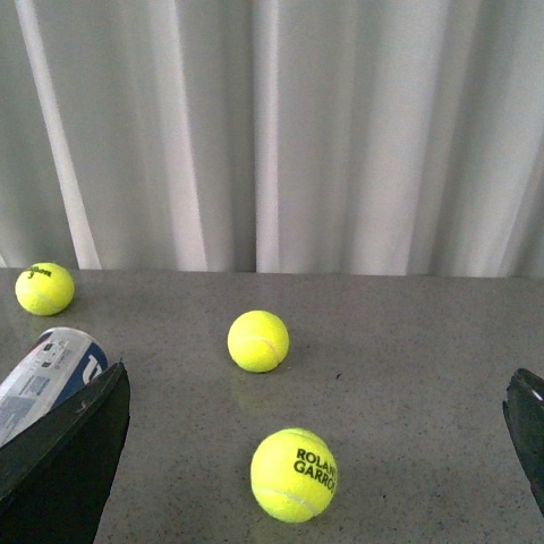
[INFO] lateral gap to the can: 7.7 in to the left
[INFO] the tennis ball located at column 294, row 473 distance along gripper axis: 5.4 in
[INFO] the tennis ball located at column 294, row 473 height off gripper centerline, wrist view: 8.6 in down
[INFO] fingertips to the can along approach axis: 9.2 in
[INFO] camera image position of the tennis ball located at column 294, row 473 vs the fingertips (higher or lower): lower
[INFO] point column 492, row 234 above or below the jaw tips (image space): above
